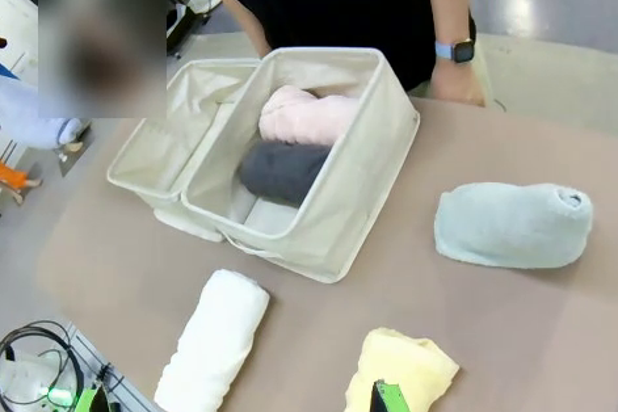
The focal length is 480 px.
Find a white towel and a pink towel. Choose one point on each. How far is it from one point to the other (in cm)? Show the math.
White towel: at (215, 340), depth ≈ 61.0 cm
Pink towel: at (294, 117), depth ≈ 62.8 cm
Gap in the image plane ≈ 31.5 cm
Depth gap = 62.8 − 61.0 = 1.8 cm
Distance = √(gap in the image plane² + depth gap²) = √(31.5² + 1.8²) = 31.6 cm
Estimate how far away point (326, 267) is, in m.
0.582
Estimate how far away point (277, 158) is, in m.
0.652
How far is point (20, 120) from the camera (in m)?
0.710
